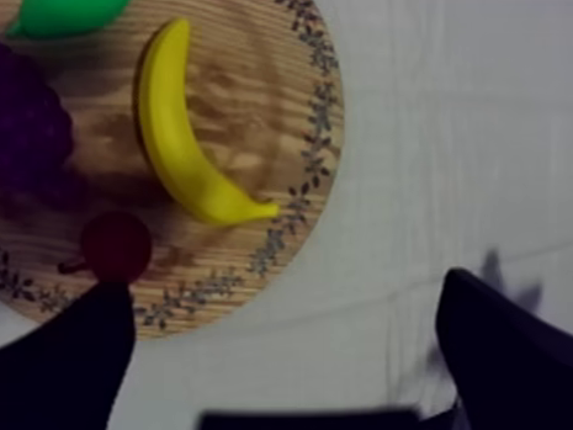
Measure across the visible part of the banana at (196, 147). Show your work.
Real span: about 14.2 cm
Endpoints: (149, 50), (233, 223)
Span in the image = sqrt((233 - 149)^2 + (223 - 50)^2) = 192 px
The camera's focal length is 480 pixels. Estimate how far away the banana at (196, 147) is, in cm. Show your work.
Distance from the camera = focal length * real span / span in the image = 480 * 14.2 / 192 = 35.5 cm
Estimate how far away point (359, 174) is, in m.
0.417
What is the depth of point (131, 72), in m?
0.337
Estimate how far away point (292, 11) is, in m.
0.377
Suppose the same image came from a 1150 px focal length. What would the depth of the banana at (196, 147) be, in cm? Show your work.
Distance from the camera = focal length * real span / span in the image = 1150 * 14.2 / 192 = 85.1 cm
